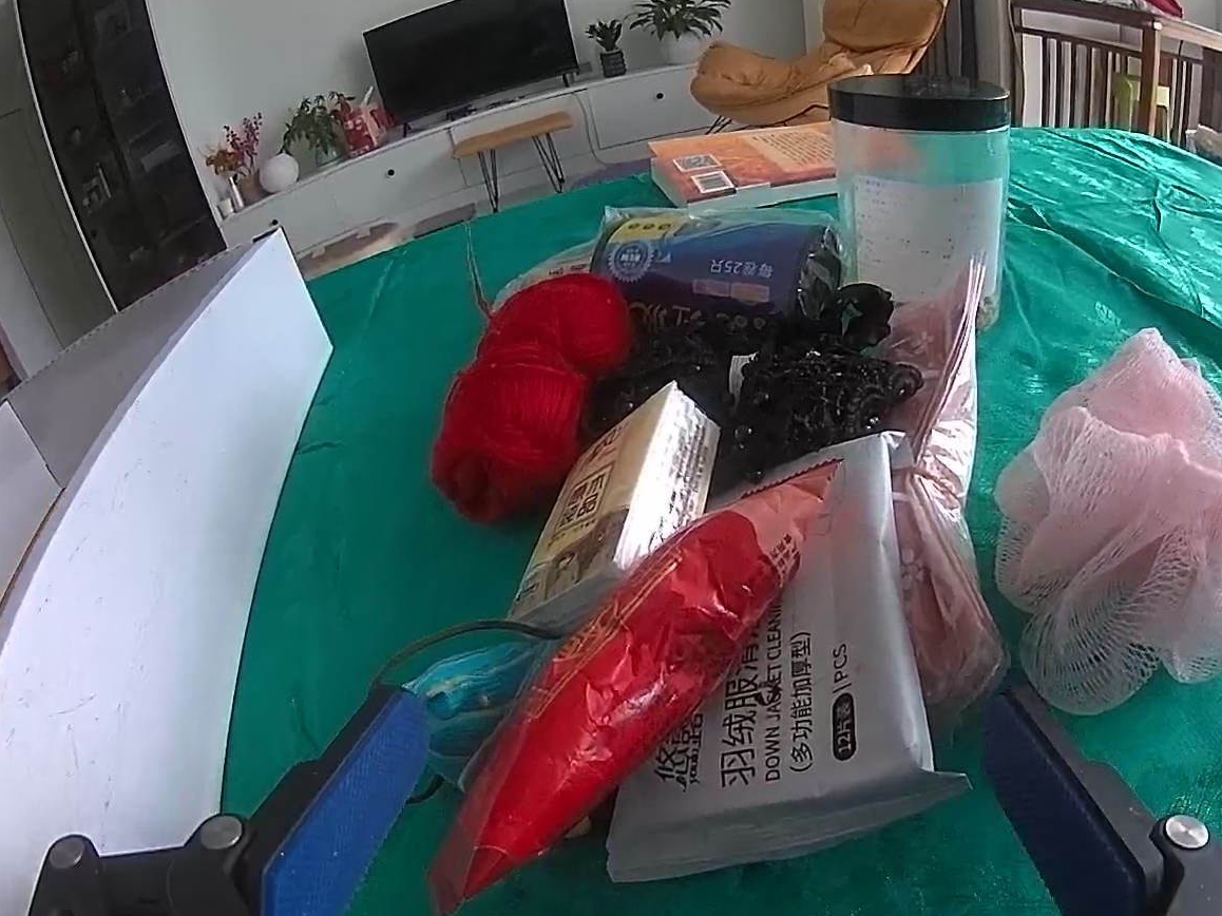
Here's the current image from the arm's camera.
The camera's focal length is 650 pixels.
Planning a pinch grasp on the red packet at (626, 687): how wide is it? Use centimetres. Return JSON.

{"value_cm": 3.0}

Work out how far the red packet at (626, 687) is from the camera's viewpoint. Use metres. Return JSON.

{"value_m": 0.132}

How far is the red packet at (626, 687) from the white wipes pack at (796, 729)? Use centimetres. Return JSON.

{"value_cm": 3.8}

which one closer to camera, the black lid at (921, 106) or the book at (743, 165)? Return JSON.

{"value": "black lid"}

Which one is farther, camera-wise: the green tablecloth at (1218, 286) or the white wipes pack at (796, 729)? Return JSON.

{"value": "green tablecloth"}

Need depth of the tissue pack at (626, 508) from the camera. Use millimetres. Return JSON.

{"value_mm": 167}

